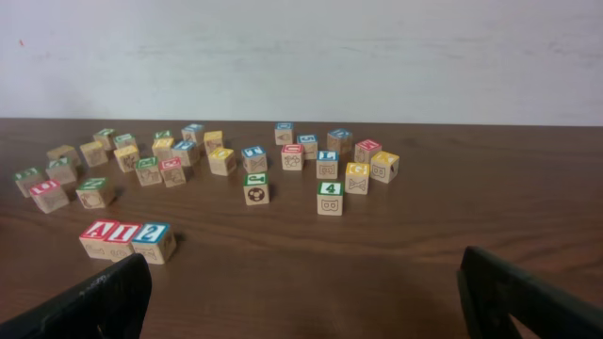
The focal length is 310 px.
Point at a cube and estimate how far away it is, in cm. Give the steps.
Pixel: (383, 160)
Edges: (370, 163), (398, 171)
Size in pixels = √((398 − 370)² + (171 − 163)²) = 29 px
Real size ≈ 4.2 cm
Depth = focal length × real size / size in pixels = 310 × 4.2 / 29 = 44.9 cm
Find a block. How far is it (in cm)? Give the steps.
Pixel: (154, 241)
Edges: (141, 229), (171, 254)
Size in pixels = √((171 − 141)² + (254 − 229)²) = 39 px
Real size ≈ 4.0 cm
Depth = focal length × real size / size in pixels = 310 × 4.0 / 39 = 31.8 cm
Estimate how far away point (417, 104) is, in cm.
58.2
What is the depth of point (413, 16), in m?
0.507
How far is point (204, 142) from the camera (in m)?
0.505
